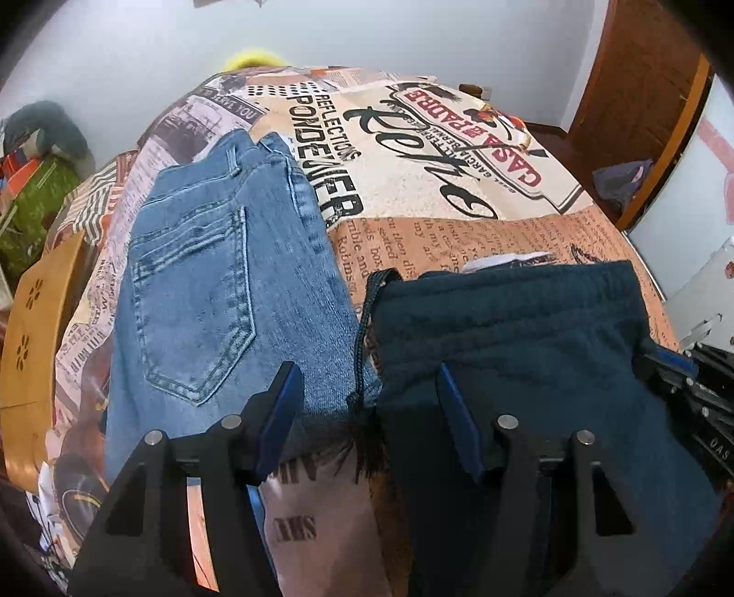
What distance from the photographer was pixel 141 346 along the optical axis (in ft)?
0.51

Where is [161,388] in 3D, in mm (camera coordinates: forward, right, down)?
(141, -135, 60)

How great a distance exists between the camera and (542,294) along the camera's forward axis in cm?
11.8

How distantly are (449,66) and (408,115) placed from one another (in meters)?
1.25

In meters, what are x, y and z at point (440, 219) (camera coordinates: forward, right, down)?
(0.232, 0.062, -0.066)

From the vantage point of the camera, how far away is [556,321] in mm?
118

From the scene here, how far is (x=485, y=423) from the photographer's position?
0.07m

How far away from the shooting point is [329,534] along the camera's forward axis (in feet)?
0.34

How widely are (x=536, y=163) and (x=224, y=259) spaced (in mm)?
385

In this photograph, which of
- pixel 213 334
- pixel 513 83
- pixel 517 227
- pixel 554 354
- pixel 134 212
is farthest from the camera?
pixel 513 83

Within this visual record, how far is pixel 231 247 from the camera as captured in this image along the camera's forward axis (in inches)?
6.84

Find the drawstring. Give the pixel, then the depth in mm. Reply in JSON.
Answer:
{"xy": [359, 357], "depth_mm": 130}

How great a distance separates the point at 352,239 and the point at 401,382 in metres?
0.12

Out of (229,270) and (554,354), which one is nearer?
(554,354)

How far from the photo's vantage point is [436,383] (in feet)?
0.34

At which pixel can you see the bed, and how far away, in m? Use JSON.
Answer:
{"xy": [459, 193], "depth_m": 0.264}

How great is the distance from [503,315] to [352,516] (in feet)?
0.40

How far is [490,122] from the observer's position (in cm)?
34.1

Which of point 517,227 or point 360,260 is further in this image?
point 517,227
